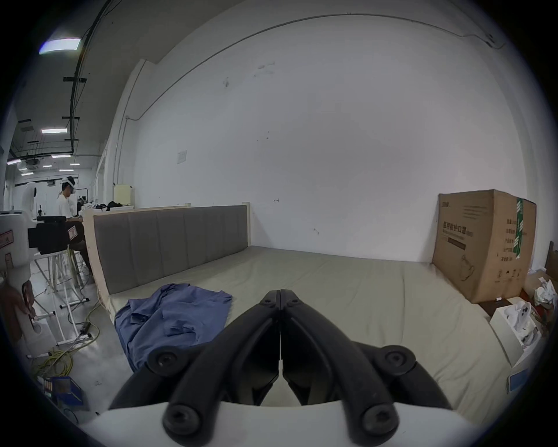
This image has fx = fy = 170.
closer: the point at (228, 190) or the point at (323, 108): point at (323, 108)
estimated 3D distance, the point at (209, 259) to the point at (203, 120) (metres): 1.69
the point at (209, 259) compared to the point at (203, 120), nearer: point at (209, 259)
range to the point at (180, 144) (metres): 1.87
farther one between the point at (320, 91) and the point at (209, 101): point at (209, 101)
